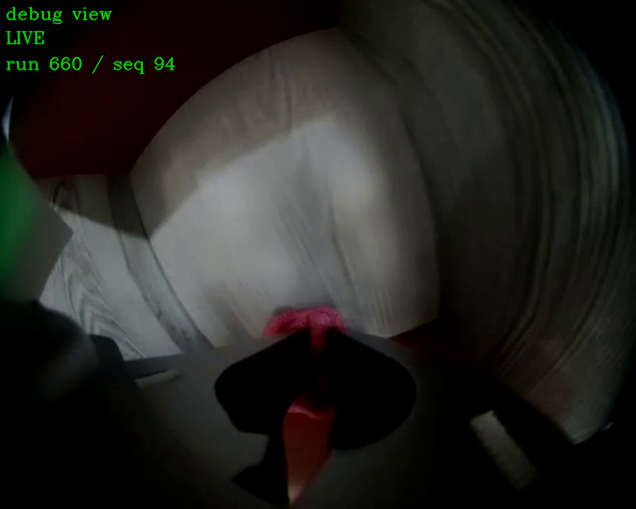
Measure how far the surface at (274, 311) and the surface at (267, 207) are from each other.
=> I get 3.3 inches.
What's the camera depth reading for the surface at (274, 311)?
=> Roughly 4.8 inches from the viewpoint.
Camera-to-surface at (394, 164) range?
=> 3.2 inches from the camera.
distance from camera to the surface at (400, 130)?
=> Approximately 2.8 inches.
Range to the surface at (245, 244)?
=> Depth: 4.1 inches.
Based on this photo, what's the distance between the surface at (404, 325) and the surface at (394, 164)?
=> Somewhere around 5.2 inches.
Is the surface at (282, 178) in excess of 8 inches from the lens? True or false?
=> false
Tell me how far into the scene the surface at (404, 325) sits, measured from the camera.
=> It's about 4.8 inches away.
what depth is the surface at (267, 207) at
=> Around 3.7 inches.
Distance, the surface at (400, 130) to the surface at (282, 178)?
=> ~3.2 inches
